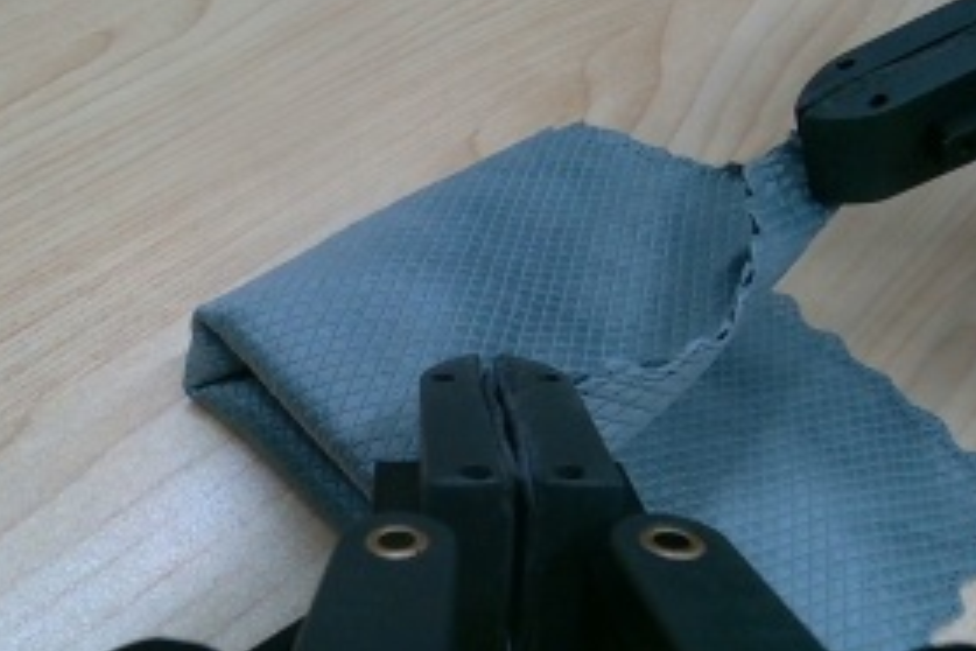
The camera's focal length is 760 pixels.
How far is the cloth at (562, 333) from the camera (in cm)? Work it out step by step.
Physical span ≈ 15.4 cm
Edge pixels: (291, 259), (952, 441)
Apparent span = sqrt((952 - 291)^2 + (441 - 259)^2) = 686 px
Depth = focal length * physical span / apparent span = 760 * 15.4 / 686 = 17.1 cm
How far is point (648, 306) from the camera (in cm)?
14.1
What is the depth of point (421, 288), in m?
0.155
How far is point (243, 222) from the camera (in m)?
0.182
